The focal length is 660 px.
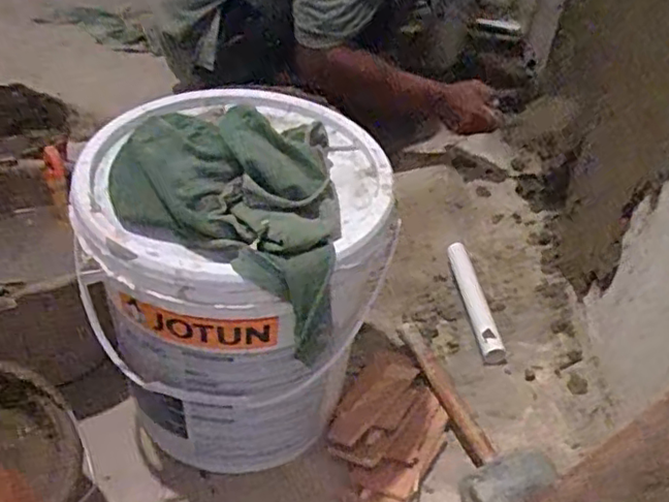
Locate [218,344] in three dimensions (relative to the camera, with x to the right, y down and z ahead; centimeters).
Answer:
(-10.7, 8.6, 60.5)

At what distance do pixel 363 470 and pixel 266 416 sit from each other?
5.78 inches

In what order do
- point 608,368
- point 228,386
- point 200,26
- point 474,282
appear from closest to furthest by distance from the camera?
point 228,386 → point 608,368 → point 474,282 → point 200,26

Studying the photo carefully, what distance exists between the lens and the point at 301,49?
121.0 cm

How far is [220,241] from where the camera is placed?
55.2 cm

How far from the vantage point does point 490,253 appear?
1.111m

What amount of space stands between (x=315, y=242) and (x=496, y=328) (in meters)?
0.481

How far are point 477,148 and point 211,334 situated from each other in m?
0.921

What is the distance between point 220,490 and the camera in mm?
755

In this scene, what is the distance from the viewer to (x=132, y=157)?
0.615 metres

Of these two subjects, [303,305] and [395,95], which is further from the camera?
[395,95]

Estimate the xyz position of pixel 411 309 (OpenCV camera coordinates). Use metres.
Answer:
(0.117, 0.089, 1.001)

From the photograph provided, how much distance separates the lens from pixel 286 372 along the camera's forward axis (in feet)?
2.098

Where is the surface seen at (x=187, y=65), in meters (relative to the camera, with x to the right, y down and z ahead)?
(-0.349, -0.440, 1.559)

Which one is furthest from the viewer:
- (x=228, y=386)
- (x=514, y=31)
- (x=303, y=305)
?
(x=514, y=31)

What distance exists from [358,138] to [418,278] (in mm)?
367

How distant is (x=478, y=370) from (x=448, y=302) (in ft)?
0.446

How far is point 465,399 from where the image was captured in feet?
2.881

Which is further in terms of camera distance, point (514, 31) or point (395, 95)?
point (514, 31)

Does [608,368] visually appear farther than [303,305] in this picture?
Yes

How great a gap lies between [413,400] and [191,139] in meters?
0.440

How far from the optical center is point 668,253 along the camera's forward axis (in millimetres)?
741

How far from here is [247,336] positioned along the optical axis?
0.591m
